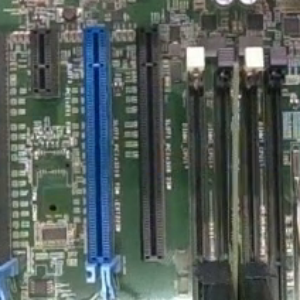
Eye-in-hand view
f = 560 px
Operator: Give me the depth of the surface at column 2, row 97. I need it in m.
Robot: Roughly 0.228 m.
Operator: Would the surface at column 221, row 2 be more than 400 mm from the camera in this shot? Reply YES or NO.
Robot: NO.
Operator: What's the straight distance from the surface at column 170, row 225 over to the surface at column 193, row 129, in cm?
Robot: Roughly 4.0 cm.
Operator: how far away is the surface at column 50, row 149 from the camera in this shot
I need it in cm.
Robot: Roughly 22.8 cm.
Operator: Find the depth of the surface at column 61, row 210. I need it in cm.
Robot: Roughly 22.9 cm.
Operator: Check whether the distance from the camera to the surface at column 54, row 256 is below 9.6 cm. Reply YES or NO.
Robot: NO.
